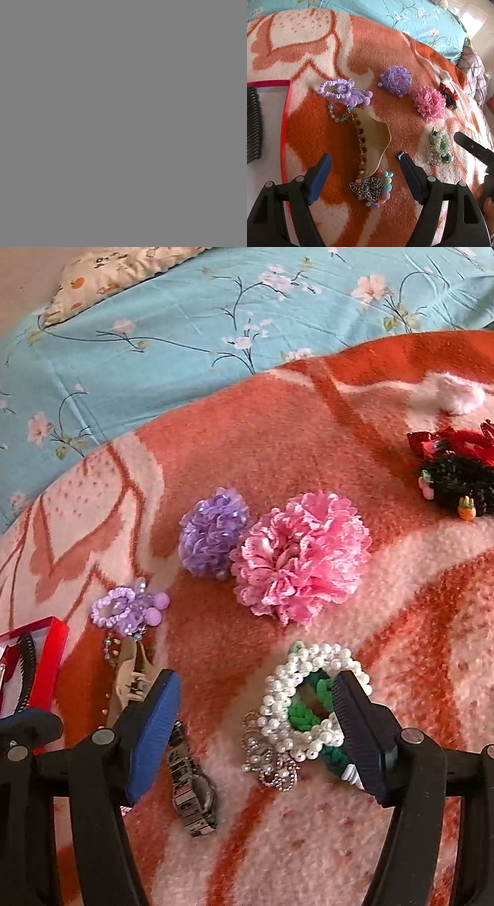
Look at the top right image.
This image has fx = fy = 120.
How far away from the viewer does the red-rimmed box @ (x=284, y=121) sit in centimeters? It's roughly 12.7 centimetres from the lens.
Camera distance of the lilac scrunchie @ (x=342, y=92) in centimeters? 20.8 centimetres.
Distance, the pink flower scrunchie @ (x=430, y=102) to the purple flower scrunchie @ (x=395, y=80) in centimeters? They're about 9.2 centimetres apart.
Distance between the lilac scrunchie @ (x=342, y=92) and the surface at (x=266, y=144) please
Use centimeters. That's roughly 16.0 centimetres.
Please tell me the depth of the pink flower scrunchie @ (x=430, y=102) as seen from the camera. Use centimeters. Somewhere near 23.8 centimetres.
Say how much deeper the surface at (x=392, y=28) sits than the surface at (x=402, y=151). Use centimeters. About 12.7 centimetres.
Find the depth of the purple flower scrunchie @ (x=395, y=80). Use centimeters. Somewhere near 23.7 centimetres.
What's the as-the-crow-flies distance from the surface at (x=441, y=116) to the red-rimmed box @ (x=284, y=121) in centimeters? Approximately 30.1 centimetres.
